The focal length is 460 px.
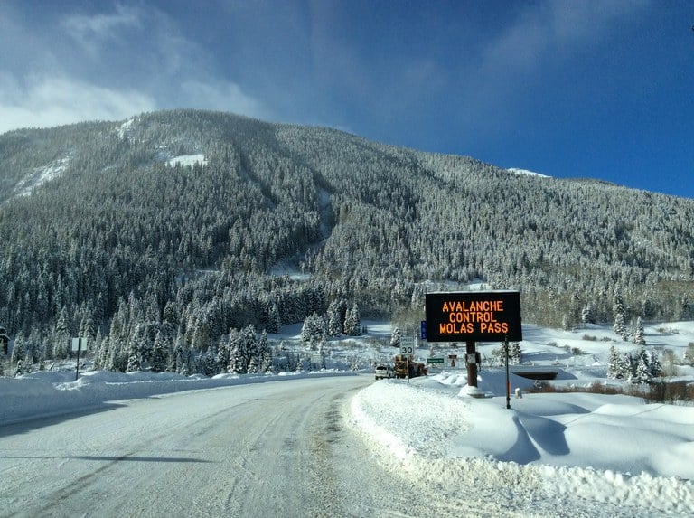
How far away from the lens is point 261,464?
27.5 ft

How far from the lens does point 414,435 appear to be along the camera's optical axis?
32.5 ft

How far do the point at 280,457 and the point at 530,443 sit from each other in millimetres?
4910

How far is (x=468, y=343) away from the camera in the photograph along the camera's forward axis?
22328 mm

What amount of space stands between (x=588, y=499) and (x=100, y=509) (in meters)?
6.53

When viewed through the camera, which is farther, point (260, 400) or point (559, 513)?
point (260, 400)

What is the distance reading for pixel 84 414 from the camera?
583 inches

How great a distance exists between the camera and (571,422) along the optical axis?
437 inches

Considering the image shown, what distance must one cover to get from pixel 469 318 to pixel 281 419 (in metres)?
10.8

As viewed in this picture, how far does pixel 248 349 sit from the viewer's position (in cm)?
7412

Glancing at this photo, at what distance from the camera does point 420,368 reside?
50531mm

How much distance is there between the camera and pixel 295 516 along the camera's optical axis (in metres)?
5.77

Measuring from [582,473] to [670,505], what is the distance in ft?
3.77

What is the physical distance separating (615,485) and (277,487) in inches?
194

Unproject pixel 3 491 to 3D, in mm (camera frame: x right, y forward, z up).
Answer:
(-4765, 6312, -3218)

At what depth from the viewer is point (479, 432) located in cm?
970

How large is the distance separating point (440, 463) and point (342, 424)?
20.9 ft

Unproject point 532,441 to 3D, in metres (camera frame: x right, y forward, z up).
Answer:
(3.69, 9.05, -3.63)

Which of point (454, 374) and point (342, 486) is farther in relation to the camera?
point (454, 374)

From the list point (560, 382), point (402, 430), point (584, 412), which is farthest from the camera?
point (560, 382)

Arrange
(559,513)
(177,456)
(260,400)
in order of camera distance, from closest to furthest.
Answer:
(559,513) < (177,456) < (260,400)

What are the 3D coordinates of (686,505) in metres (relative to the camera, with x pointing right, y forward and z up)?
(4.38, 5.88, -3.19)

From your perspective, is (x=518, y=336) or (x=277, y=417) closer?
(x=277, y=417)
